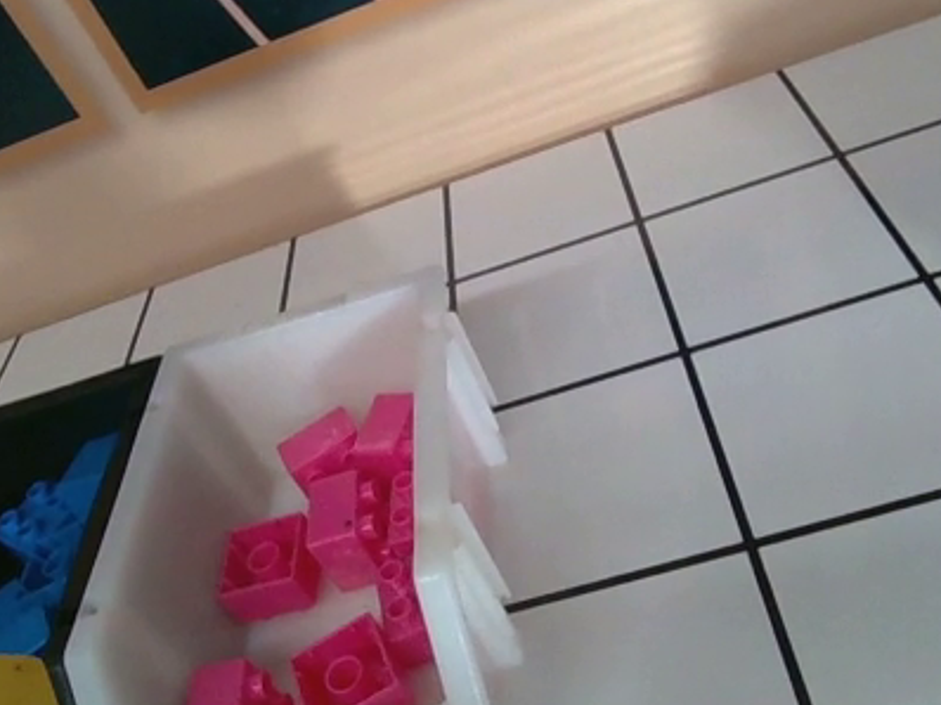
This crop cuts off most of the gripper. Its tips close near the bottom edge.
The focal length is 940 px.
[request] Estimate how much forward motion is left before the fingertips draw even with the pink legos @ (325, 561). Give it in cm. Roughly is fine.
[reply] 21
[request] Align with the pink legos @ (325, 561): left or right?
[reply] left
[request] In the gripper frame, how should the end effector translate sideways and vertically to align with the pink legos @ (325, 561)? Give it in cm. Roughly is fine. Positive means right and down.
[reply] [-6, 15]
